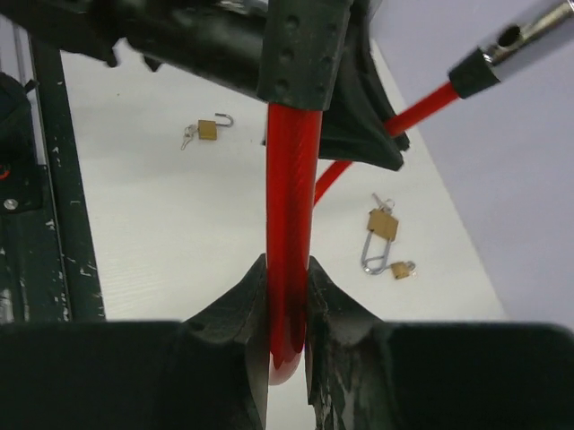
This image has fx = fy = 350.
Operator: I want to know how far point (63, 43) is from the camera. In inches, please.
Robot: 8.8 in
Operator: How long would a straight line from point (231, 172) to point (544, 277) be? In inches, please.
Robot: 23.1 in
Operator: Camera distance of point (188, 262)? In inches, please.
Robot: 21.2 in
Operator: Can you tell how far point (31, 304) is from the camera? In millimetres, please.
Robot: 454 mm
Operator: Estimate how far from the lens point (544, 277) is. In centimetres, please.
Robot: 61.8 cm
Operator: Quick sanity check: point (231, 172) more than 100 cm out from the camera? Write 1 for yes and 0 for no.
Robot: 0
